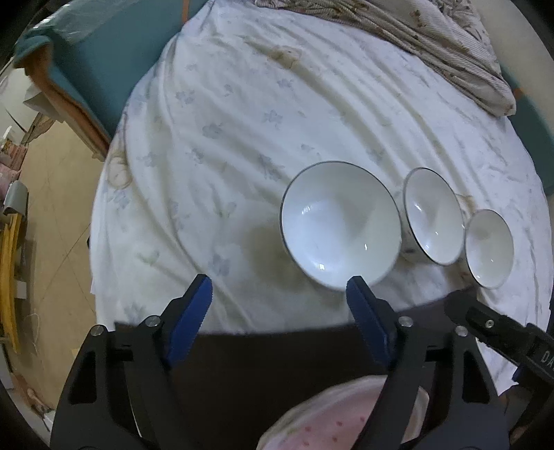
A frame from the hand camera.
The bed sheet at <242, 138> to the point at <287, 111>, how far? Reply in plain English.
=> Roughly 7.4 centimetres in a straight line.
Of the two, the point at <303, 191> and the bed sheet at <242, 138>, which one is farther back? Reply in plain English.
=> I'd go with the bed sheet at <242, 138>.
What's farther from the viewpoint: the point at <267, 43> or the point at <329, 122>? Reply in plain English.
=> That's the point at <267, 43>.
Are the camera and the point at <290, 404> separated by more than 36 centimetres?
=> No
